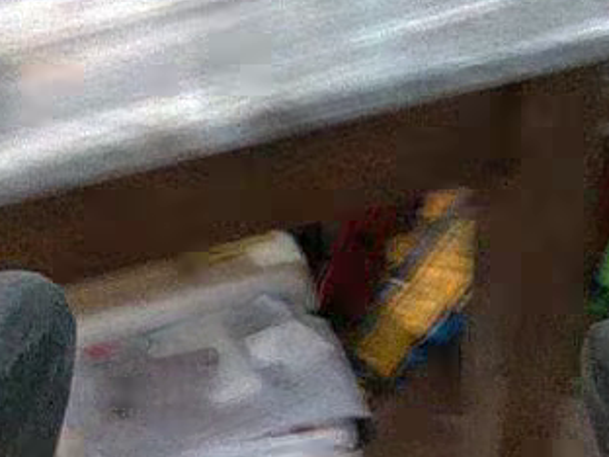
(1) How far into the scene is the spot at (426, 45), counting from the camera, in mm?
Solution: 449 millimeters
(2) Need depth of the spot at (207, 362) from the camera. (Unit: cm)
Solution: 90.3 centimeters
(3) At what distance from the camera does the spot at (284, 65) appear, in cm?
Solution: 44.4 centimeters
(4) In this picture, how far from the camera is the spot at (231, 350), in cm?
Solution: 91.5 centimeters
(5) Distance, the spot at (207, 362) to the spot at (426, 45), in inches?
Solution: 21.8 inches
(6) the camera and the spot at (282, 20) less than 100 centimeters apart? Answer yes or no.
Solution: Yes
